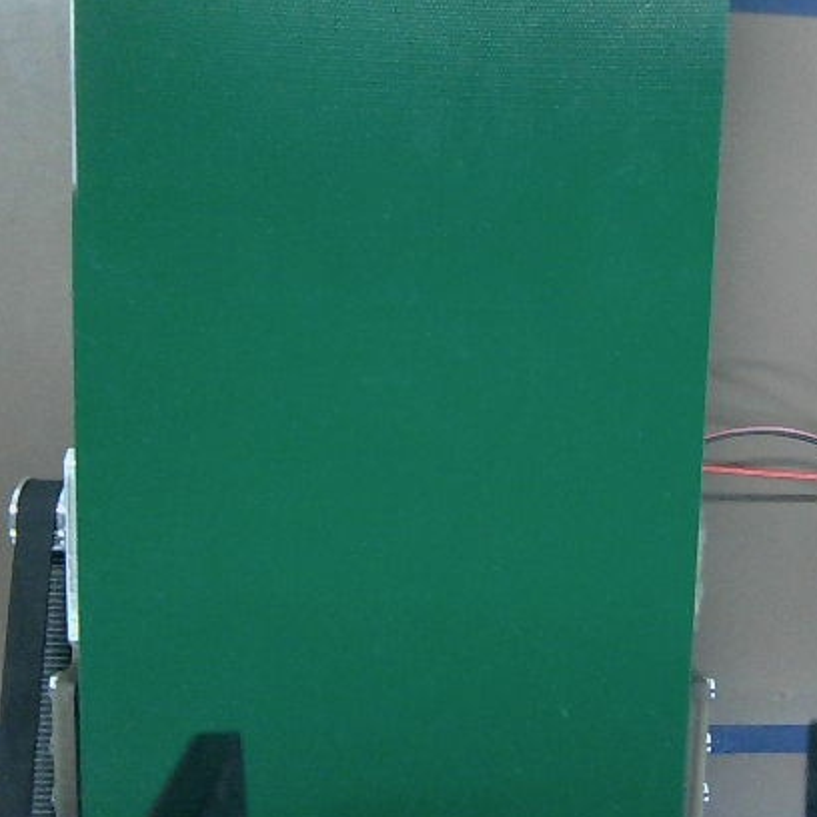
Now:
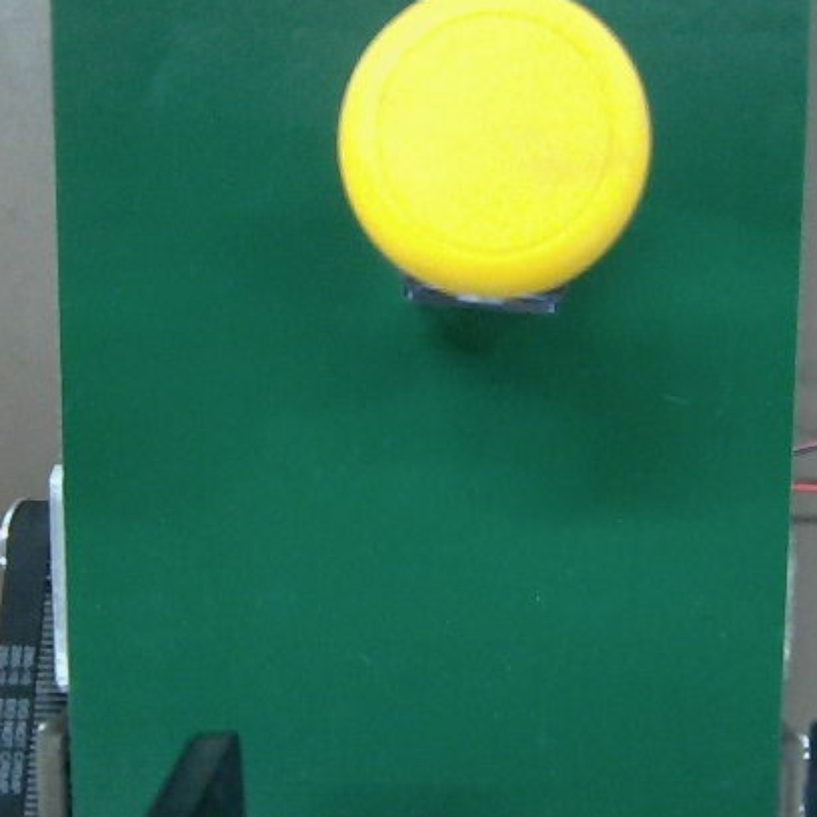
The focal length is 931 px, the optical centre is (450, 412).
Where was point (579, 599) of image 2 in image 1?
[522, 563]
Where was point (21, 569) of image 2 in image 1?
[30, 540]
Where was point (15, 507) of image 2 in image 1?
[21, 485]
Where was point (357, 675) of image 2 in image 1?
[333, 629]
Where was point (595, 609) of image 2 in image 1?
[535, 572]
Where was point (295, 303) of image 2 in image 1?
[282, 310]
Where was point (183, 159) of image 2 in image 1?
[185, 184]
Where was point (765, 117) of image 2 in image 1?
[681, 160]
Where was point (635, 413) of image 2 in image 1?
[571, 407]
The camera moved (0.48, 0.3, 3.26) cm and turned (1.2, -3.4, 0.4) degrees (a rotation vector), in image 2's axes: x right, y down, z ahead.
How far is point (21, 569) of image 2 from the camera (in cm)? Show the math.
Match in image 1: (30, 540)
Lens distortion: small
Without the rotation = (30, 540) rotated by (-1.2, 3.4, -0.4) degrees = (95, 559)
Disparity in x = 95 − 21 = 74 px
Pixels from centre = 95 − 450 = -355 px
Depth = (focal length × move right − pixels from centre × move ahead) / disparity = (931 × 0.48 − (-355) × 3.26) / 74 = (446.88 − (-1157.3)) / 74 = 1604.18 / 74 = 21.7 cm
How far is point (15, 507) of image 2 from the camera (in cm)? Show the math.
Match in image 1: (21, 485)
Lens distortion: small
Without the rotation = (21, 485) rotated by (-1.2, 3.4, -0.4) degrees = (86, 505)
Disparity in x = 86 − 15 = 71 px
Pixels from centre = 86 − 450 = -364 px
Depth = (focal length × move right − pixels from centre × move ahead) / disparity = (931 × 0.48 − (-364) × 3.26) / 71 = (446.88 − (-1186.64)) / 71 = 1633.52 / 71 = 23.0 cm
